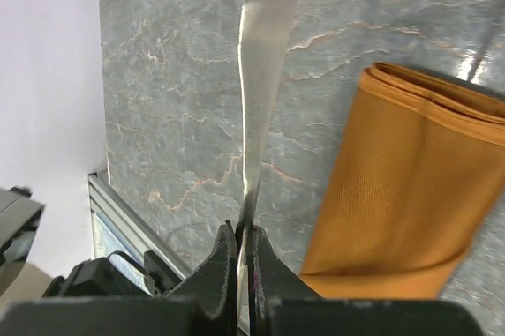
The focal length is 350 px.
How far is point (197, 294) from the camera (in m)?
0.078
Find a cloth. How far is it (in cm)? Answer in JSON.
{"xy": [433, 148], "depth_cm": 16.5}
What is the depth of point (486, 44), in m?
0.159
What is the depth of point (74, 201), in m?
0.598
